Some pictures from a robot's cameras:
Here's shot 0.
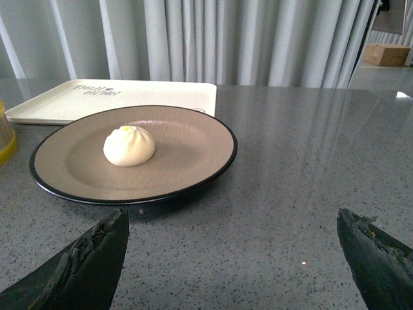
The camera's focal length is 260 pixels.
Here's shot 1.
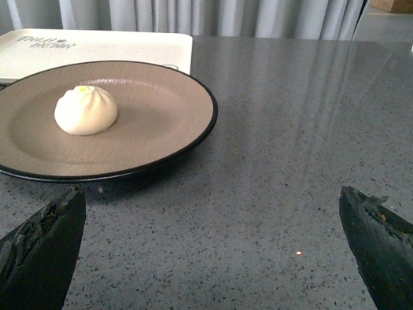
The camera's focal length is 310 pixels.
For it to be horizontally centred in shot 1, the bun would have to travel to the right.
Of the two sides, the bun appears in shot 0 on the left.
